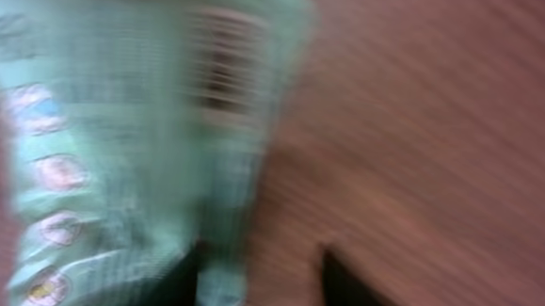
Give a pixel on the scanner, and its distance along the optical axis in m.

I don't see any scanner in this image.

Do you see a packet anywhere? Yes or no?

Yes.

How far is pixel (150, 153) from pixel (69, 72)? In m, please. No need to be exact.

Around 0.04 m.

